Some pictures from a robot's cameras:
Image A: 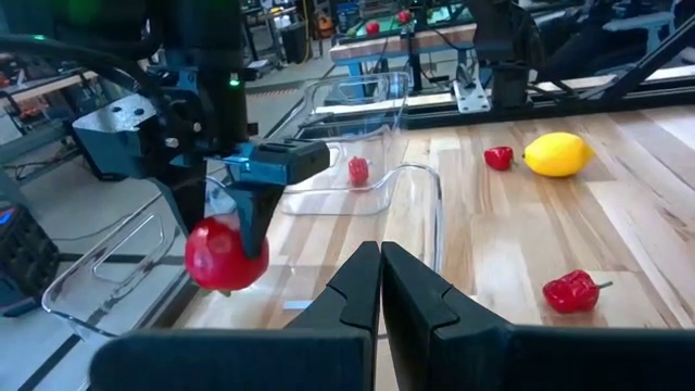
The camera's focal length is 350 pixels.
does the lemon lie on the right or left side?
right

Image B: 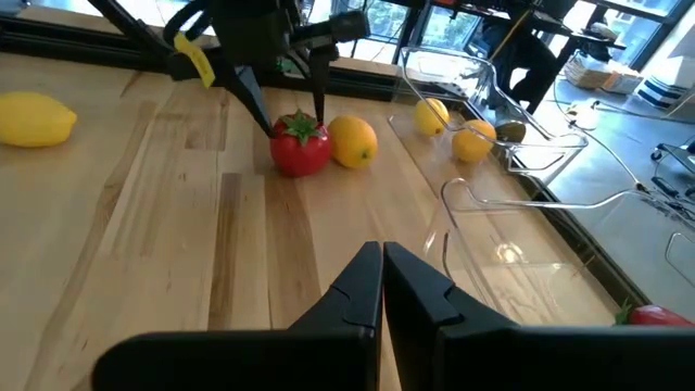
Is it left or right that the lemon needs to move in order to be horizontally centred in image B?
right

